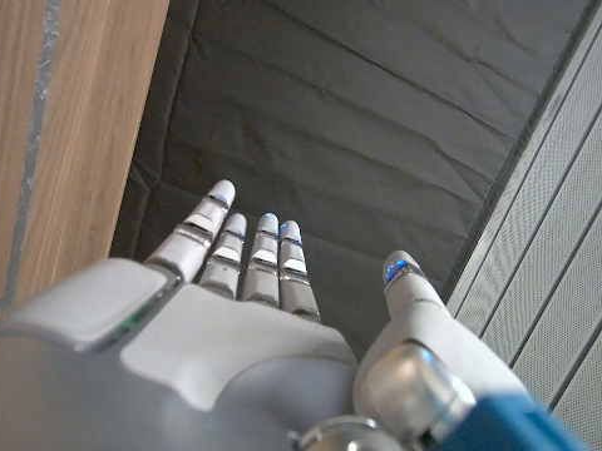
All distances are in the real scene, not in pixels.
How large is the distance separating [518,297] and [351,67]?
1.25 meters

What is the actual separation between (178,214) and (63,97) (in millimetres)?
289

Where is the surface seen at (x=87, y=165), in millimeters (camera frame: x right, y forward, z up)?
(-344, 464, 88)

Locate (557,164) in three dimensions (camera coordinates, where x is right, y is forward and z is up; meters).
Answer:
(1.202, 1.297, 0.261)

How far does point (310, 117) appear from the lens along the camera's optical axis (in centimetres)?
61.2

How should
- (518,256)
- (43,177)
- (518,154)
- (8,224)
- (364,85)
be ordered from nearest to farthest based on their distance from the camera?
(8,224)
(43,177)
(364,85)
(518,154)
(518,256)

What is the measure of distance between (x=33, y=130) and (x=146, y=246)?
32.8 cm

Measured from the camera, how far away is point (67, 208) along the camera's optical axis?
44.8cm

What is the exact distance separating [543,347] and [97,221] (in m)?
1.52

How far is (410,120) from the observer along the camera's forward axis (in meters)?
0.63

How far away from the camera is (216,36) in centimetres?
57.0

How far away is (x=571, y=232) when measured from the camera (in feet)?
3.71

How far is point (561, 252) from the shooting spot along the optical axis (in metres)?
1.14

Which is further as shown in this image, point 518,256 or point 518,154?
point 518,256

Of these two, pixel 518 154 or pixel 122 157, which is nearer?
pixel 122 157

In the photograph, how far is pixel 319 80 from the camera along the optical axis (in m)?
0.60

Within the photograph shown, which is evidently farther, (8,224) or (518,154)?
(518,154)

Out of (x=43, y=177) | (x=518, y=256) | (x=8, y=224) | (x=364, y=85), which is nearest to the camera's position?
(x=8, y=224)

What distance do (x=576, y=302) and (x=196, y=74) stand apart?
143.4 cm

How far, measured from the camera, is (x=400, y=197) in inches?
26.05

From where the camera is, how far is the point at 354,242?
0.67m

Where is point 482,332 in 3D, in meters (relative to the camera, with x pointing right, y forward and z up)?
(0.905, 1.364, -0.496)

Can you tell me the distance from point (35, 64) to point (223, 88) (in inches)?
12.27
